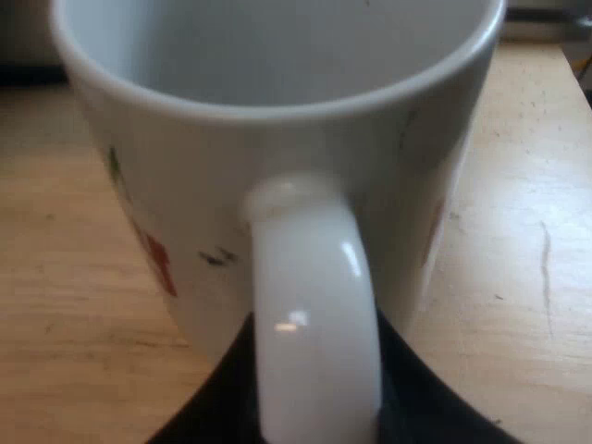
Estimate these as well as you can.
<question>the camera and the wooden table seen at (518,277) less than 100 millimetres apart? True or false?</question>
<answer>False</answer>
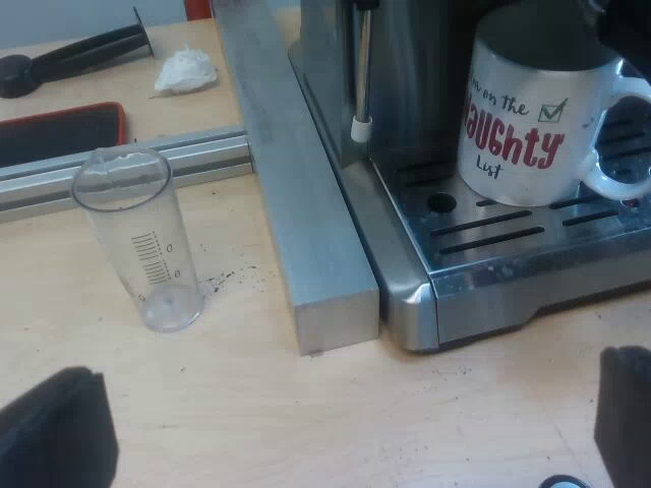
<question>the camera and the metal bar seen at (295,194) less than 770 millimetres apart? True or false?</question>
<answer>True</answer>
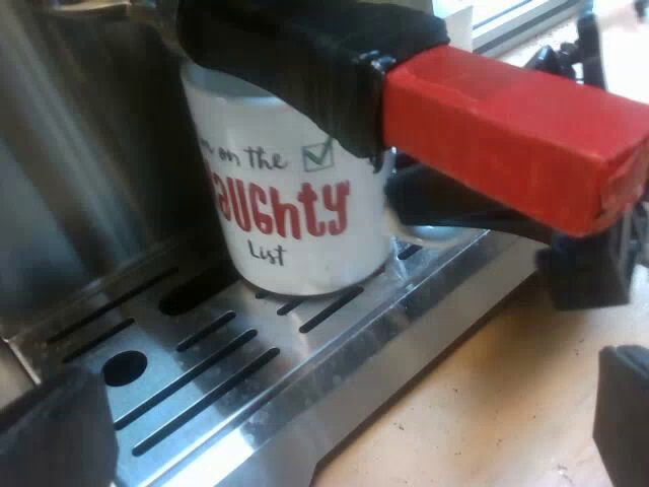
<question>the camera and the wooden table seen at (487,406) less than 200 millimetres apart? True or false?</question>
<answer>False</answer>
